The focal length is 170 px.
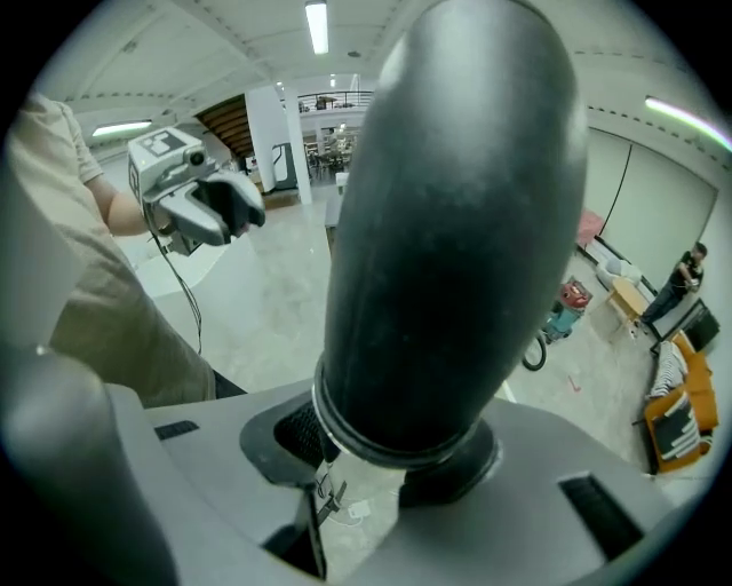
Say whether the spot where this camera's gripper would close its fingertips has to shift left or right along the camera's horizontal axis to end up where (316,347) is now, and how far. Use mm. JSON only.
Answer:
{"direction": "left", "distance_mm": 329}

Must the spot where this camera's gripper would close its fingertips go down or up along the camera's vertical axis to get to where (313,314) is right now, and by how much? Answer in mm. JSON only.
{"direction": "down", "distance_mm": 106}

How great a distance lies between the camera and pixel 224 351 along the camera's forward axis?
1.046m

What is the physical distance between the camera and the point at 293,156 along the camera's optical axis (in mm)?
2843

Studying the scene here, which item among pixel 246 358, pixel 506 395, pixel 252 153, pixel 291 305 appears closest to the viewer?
pixel 506 395

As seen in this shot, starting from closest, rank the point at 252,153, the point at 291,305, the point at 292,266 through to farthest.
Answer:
the point at 291,305
the point at 292,266
the point at 252,153

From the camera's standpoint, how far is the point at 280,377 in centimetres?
94.4

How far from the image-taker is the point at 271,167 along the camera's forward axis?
327.2cm

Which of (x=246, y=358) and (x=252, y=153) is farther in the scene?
(x=252, y=153)

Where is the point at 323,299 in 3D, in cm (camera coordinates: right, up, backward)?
(-36.5, -4.8, -140.9)

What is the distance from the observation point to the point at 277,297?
145.0cm

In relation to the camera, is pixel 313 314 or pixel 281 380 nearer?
pixel 281 380

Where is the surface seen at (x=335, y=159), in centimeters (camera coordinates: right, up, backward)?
(-93.9, 399.8, -438.0)

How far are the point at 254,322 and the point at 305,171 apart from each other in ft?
11.281

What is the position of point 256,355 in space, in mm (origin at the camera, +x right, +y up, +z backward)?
(-761, -427, -1042)

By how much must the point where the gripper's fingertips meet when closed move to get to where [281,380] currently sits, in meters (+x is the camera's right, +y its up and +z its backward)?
(-0.512, -0.477, -0.824)

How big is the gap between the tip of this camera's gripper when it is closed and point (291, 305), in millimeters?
1412

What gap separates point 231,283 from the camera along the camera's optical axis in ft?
3.380

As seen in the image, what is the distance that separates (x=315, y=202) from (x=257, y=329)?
11.080ft

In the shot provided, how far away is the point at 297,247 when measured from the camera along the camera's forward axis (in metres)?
2.063

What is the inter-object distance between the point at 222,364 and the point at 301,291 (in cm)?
86.2

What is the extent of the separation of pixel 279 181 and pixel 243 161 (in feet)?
4.700

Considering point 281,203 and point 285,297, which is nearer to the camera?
point 285,297

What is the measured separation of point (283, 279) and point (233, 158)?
15.985 ft

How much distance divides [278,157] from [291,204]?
1.189 meters

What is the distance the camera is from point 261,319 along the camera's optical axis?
1.264 metres

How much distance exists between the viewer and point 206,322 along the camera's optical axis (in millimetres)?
876
